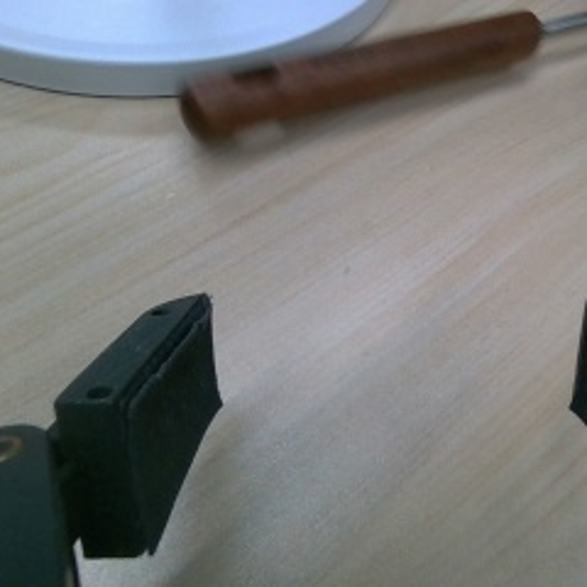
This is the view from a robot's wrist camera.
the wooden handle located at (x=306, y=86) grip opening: 17 mm.
